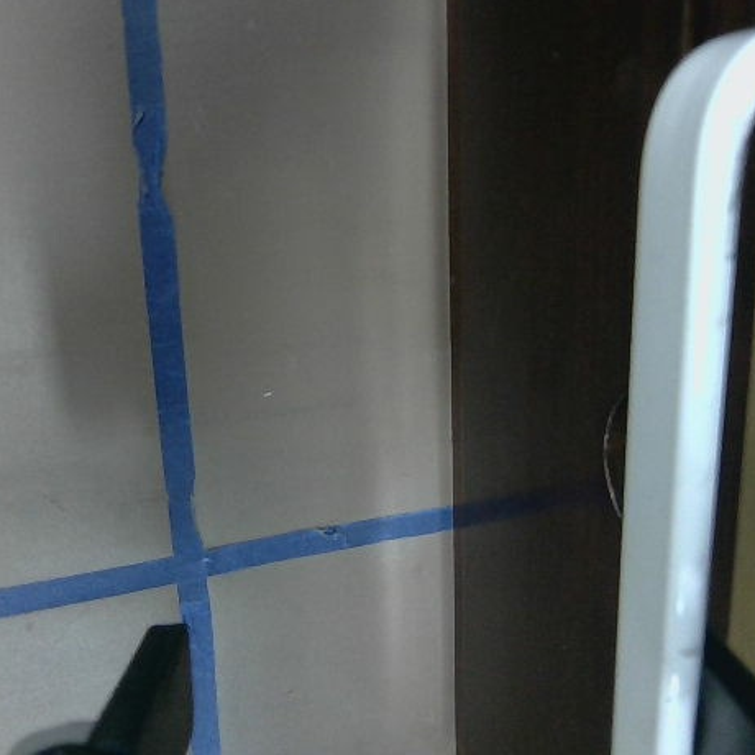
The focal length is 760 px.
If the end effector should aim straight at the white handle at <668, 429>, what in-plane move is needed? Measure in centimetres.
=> Right 4cm / up 5cm
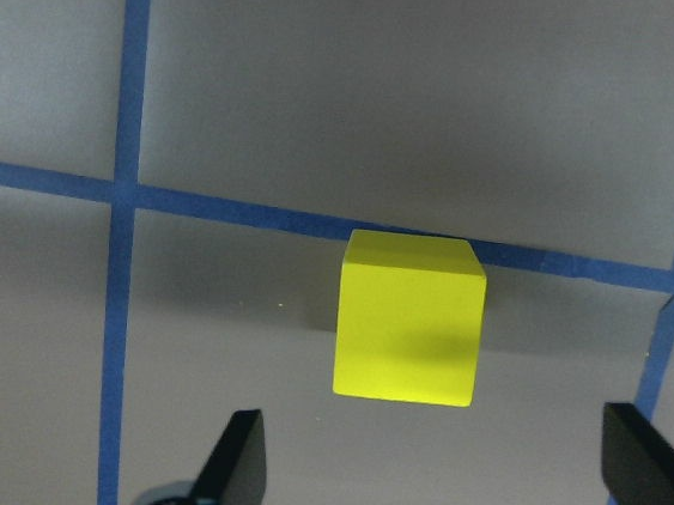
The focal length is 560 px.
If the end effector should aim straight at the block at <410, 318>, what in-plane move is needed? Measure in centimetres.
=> Left 0cm / up 2cm
